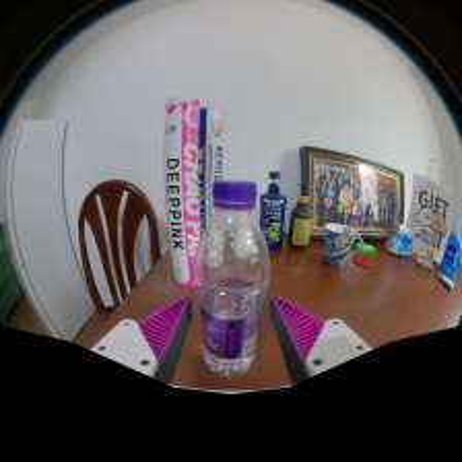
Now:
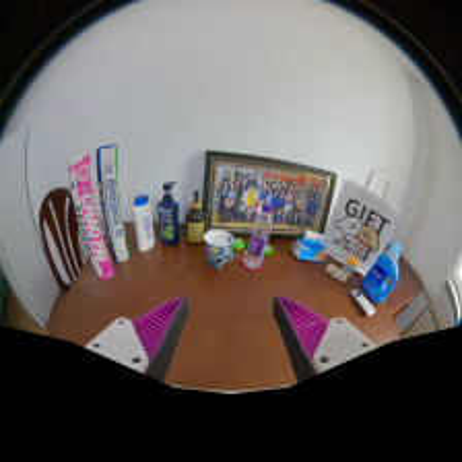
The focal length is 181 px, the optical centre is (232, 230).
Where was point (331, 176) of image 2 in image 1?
[399, 176]
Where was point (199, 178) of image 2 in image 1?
[295, 178]
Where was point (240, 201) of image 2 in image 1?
[338, 200]
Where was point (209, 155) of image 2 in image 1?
[307, 151]
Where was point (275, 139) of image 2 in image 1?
[354, 141]
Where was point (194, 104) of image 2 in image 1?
[280, 102]
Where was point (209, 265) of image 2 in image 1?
[326, 264]
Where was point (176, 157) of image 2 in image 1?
[268, 154]
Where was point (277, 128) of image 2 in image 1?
[353, 131]
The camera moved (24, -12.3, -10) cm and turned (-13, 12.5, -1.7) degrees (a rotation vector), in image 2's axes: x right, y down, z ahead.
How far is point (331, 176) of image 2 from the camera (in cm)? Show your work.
Match in image 1: (399, 176)
Lens distortion: too large to triangulate
Depth ~ 72.9 cm
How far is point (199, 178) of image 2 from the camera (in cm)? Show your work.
Match in image 1: (295, 178)
Lens distortion: too large to triangulate
Depth ~ 72.3 cm
